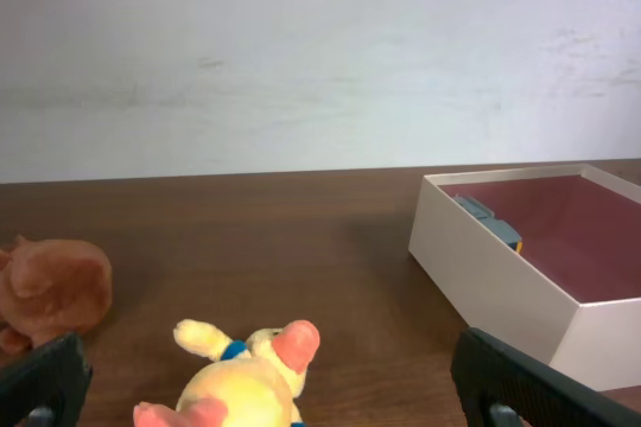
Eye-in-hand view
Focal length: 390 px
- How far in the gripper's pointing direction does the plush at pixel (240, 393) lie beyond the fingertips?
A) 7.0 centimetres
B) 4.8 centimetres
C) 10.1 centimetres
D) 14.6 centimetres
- A)
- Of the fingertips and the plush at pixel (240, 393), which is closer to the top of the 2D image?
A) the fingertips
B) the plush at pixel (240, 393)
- A)
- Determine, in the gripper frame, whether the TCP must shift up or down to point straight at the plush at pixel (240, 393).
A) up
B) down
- B)
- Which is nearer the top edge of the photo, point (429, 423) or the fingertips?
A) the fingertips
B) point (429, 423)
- A)
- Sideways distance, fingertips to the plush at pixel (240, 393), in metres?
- 0.017 metres to the left.
